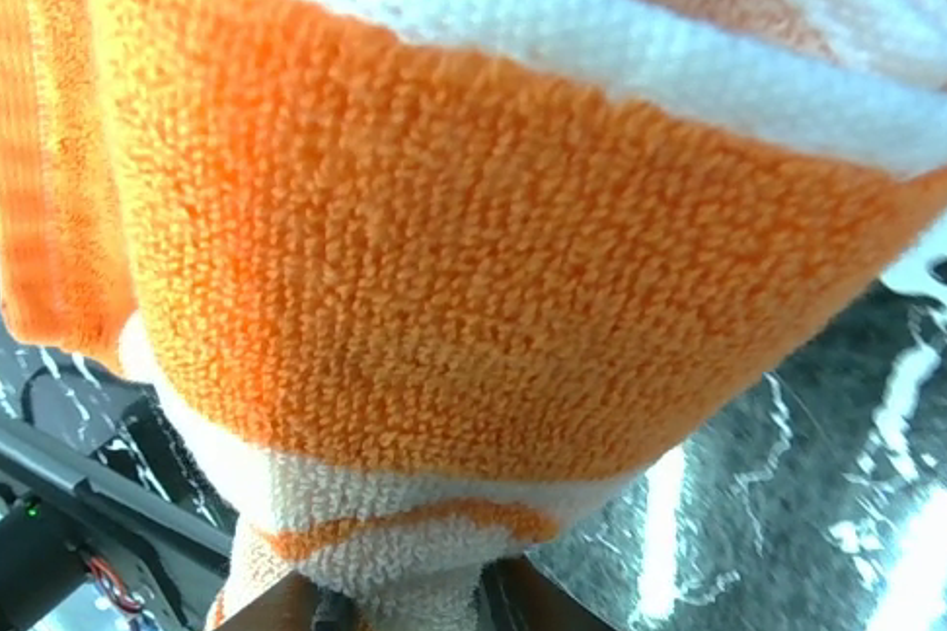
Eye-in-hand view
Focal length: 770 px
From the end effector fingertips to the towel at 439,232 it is 9.5 centimeters.
